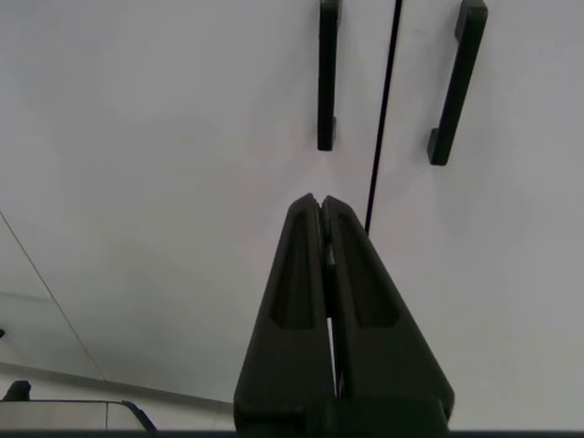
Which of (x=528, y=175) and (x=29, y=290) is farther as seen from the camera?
(x=29, y=290)

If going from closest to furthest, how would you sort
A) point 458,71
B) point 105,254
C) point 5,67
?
point 458,71 → point 5,67 → point 105,254

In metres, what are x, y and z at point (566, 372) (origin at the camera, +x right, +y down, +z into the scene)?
(0.278, 0.156, 0.398)

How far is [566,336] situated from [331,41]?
343 millimetres

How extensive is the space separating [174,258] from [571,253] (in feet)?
1.152

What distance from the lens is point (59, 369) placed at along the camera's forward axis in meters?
0.655

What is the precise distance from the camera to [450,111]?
0.737 ft

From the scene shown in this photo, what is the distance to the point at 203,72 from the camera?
0.272m

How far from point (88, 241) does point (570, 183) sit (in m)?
0.429

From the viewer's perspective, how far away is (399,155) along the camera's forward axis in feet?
0.902

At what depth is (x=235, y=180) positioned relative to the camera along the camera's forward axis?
0.330m

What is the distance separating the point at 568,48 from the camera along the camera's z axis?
212mm

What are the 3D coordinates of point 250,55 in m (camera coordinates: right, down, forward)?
(-0.027, -0.106, 0.258)

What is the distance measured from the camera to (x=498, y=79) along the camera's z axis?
0.228m

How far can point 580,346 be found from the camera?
1.205 ft

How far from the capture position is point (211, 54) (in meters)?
0.262

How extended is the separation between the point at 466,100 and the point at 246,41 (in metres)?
0.141

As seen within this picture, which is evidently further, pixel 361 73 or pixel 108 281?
pixel 108 281

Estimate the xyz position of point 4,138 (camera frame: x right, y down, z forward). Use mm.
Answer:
(-247, -69, 340)

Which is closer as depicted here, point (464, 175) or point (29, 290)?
point (464, 175)

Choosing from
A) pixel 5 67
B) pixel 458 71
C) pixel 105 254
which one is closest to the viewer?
pixel 458 71

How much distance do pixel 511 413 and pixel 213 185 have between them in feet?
1.440

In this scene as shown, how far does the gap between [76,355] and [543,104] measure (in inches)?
26.43
